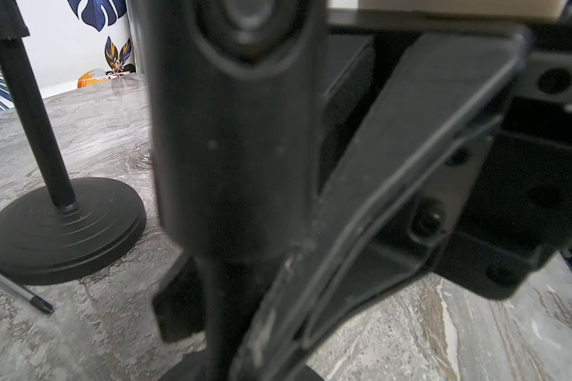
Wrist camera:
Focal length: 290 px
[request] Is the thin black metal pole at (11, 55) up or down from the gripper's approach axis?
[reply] Up.
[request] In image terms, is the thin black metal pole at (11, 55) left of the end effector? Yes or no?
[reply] Yes.
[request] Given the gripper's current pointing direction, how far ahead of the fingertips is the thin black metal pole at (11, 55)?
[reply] 12.4cm.
